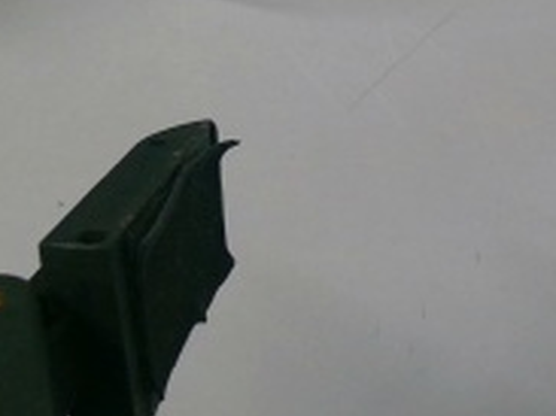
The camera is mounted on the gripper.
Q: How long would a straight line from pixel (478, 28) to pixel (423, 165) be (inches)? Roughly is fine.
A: 3 inches
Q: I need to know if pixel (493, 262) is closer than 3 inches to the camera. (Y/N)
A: N
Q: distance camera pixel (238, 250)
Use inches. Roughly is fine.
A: 8 inches
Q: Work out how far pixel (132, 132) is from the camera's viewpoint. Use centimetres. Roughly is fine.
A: 27 centimetres
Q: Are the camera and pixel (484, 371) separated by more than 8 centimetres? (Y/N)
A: Y
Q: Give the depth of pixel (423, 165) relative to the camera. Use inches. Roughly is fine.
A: 8 inches
